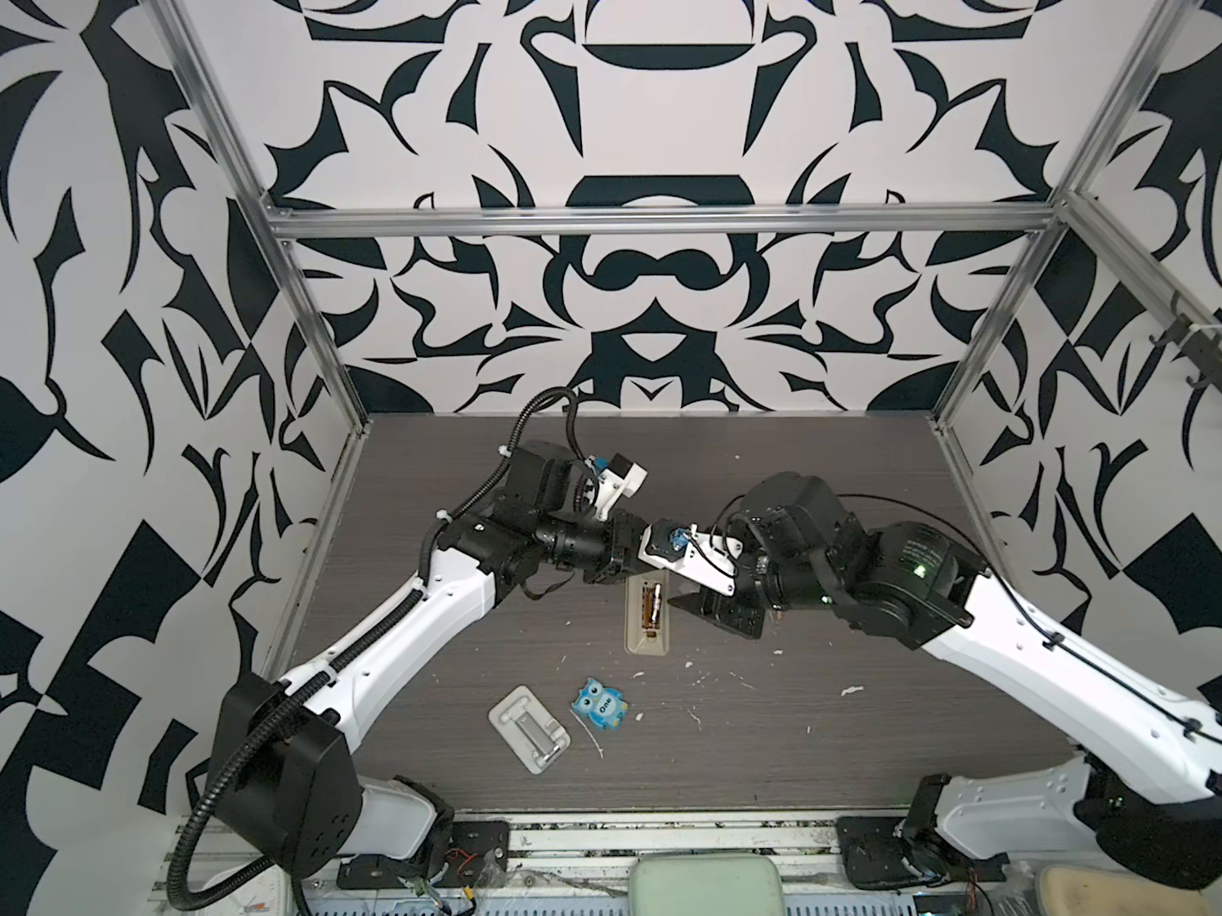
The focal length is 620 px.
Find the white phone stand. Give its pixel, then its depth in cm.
(538, 739), 82.1 cm
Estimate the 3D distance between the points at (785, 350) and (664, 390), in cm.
24.2
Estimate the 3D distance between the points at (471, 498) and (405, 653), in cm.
18.7
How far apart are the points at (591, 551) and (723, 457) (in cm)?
56.6
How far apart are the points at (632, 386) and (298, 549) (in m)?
0.68
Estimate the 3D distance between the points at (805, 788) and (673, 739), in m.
0.18
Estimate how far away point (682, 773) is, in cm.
81.8
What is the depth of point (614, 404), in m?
1.27
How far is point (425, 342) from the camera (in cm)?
114.6
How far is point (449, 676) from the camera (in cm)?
90.0
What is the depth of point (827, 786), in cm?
80.7
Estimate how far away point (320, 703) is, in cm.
43.2
